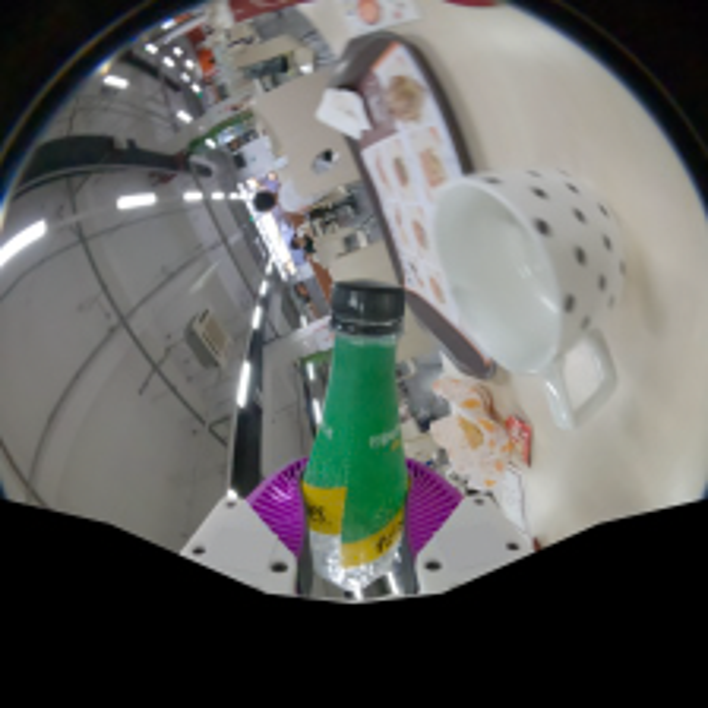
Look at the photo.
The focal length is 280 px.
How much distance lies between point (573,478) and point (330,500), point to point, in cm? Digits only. 24.8
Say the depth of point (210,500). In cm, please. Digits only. 290.5
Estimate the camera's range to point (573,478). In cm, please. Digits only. 18.0
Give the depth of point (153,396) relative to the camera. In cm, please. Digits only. 302.3
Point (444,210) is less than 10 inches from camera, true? yep
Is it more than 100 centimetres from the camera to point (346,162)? nope
